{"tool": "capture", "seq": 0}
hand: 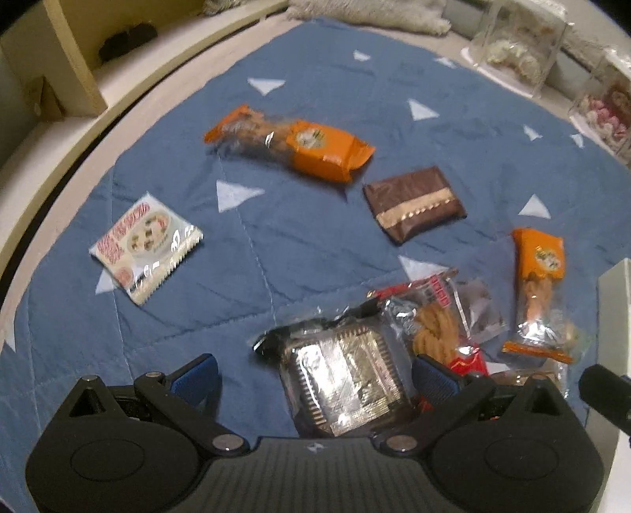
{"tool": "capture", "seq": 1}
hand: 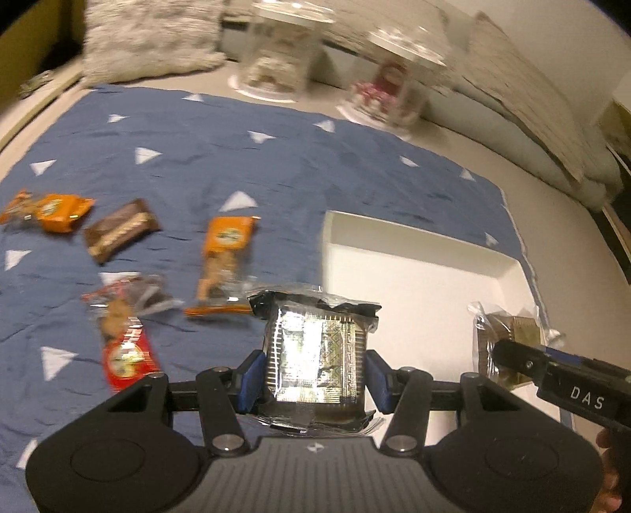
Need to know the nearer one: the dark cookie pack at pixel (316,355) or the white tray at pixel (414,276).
dark cookie pack
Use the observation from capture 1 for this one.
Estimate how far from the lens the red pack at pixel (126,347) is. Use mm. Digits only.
203
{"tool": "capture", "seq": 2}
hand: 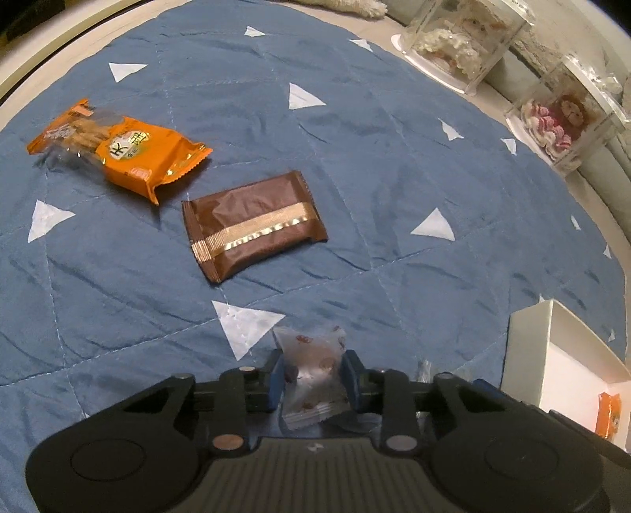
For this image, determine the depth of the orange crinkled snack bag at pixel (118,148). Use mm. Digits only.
138
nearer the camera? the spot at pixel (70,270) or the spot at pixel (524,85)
spot at pixel (70,270)
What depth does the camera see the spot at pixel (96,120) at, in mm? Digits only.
138
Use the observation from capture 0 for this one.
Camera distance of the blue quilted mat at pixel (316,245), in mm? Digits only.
209
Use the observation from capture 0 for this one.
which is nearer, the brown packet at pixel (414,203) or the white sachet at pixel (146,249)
white sachet
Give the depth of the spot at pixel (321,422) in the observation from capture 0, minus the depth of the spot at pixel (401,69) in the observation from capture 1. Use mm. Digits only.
-354
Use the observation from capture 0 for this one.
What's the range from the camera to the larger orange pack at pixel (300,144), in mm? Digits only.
212
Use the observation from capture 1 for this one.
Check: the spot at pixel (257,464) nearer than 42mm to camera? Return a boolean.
False
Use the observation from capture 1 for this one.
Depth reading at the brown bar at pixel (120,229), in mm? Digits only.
274
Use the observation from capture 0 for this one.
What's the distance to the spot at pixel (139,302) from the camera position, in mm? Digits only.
171
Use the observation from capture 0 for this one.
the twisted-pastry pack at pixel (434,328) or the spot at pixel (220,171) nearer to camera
twisted-pastry pack at pixel (434,328)
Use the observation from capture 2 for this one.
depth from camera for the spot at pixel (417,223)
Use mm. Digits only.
236
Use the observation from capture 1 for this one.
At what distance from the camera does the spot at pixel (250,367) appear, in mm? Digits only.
120
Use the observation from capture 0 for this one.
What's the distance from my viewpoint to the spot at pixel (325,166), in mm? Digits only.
213
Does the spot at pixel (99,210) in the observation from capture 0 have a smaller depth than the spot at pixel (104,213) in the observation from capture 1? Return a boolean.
True
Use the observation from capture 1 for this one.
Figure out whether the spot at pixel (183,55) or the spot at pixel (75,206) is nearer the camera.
spot at pixel (75,206)
